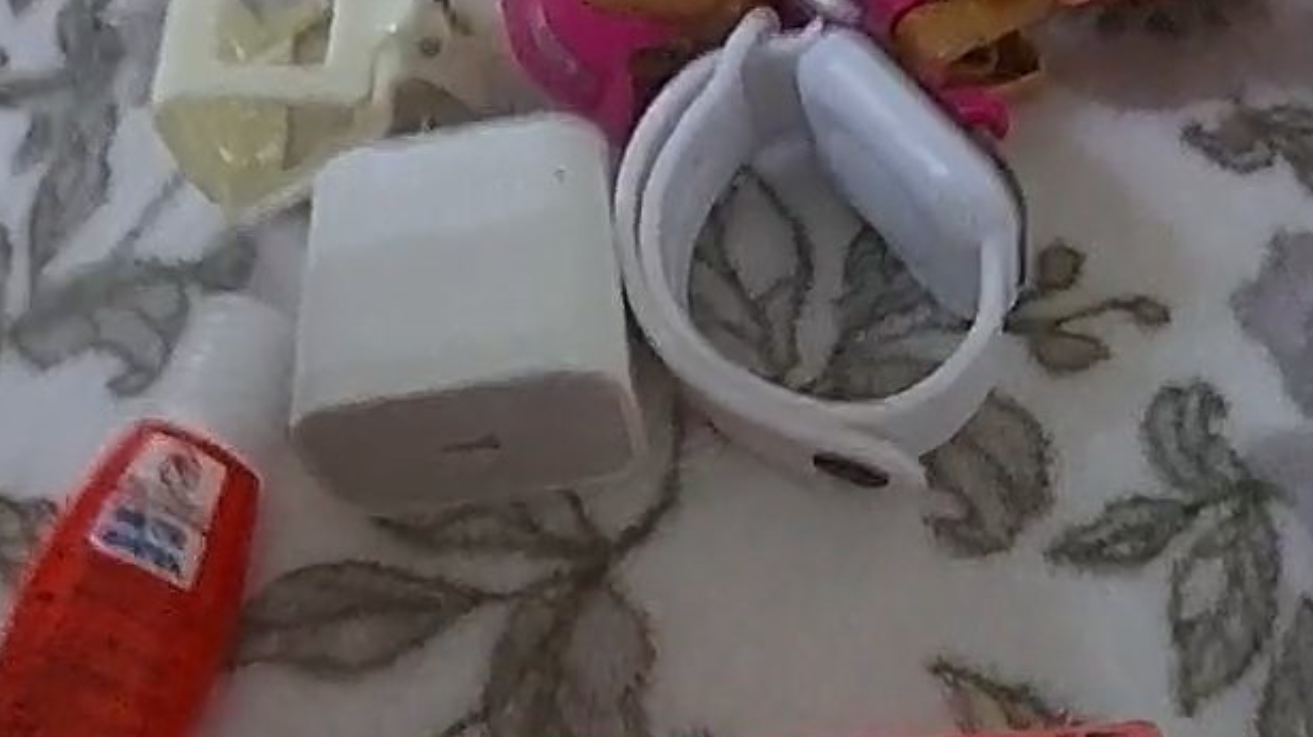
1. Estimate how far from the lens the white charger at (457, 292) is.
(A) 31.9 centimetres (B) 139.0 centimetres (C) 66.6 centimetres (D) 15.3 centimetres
(D)
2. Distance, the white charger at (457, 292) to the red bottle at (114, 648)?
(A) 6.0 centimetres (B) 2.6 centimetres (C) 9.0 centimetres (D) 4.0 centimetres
(A)
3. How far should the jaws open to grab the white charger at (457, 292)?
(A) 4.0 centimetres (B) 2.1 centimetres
(A)
